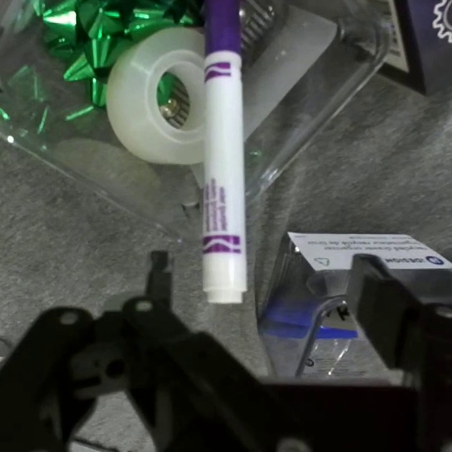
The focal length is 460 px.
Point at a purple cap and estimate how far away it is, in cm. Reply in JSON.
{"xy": [230, 27], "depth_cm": 17.5}
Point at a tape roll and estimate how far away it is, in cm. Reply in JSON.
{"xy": [168, 52], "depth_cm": 18.3}
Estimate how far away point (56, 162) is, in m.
0.235
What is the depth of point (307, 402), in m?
0.089
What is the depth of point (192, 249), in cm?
27.7
